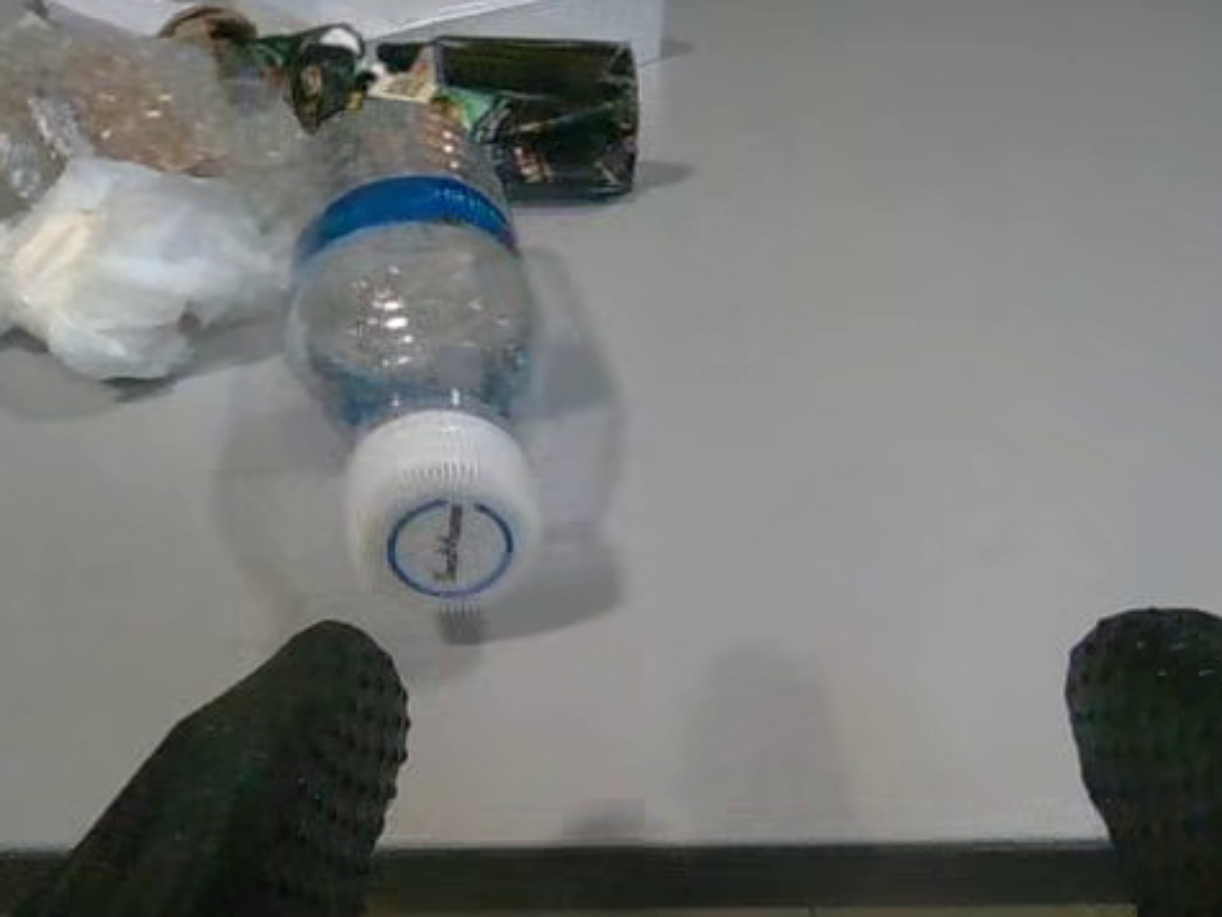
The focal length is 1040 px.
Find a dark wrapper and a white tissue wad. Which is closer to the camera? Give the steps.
Dark wrapper: pixel (530, 93), depth ≈ 31.4 cm
White tissue wad: pixel (109, 263), depth ≈ 23.8 cm
Depths: 23.8 < 31.4
Closer: white tissue wad
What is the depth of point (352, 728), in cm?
8.7
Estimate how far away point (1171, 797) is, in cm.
8.3
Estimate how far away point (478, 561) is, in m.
0.17
